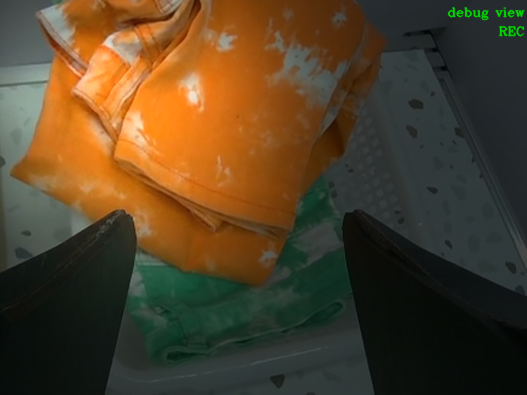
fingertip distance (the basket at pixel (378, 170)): 29.4 centimeters
